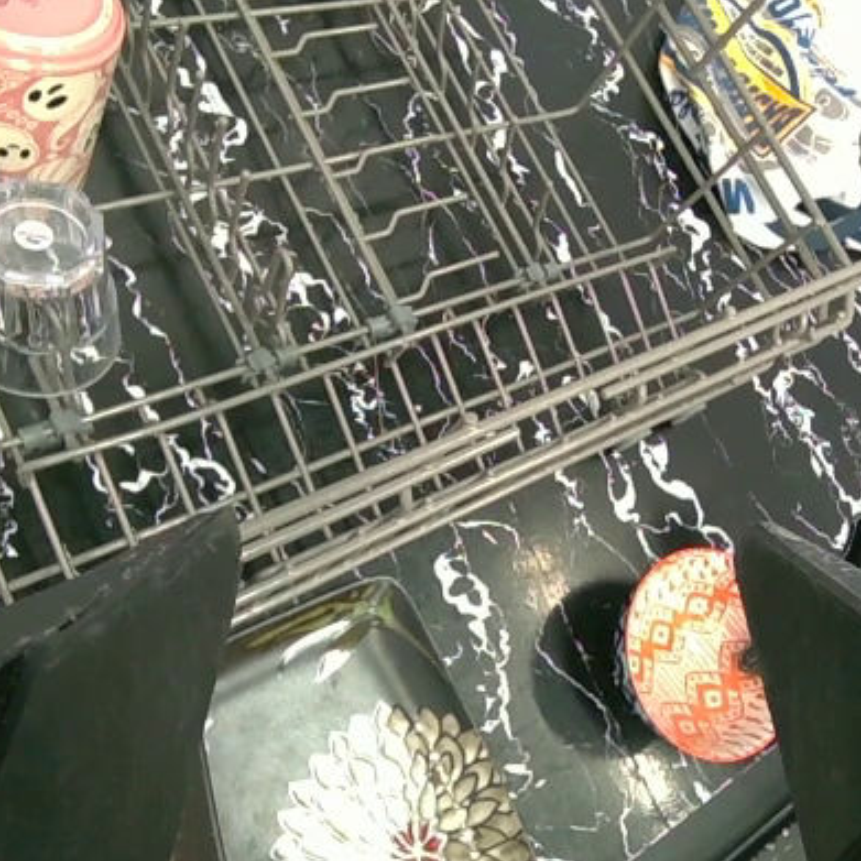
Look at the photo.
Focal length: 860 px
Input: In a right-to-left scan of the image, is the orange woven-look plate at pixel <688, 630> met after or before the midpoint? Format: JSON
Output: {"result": "before"}
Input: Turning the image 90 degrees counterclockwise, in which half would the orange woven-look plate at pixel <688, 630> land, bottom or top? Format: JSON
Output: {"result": "top"}
